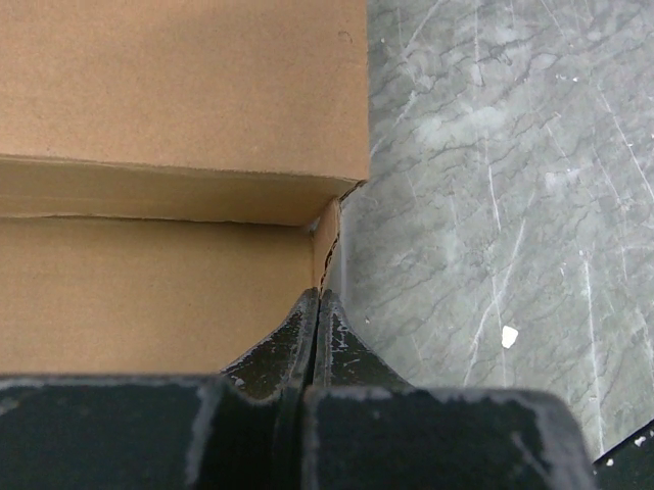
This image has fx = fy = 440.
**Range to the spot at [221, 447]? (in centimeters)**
The camera is 3.8 centimeters from the spot at [221, 447].

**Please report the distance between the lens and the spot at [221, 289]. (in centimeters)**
17.0 centimeters, roughly.

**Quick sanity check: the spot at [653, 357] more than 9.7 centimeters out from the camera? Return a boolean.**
True

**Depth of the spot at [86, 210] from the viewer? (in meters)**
Roughly 0.154 meters from the viewpoint.

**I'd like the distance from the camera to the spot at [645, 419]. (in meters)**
Roughly 0.212 meters from the viewpoint.

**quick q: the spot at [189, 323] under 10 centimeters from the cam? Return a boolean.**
False

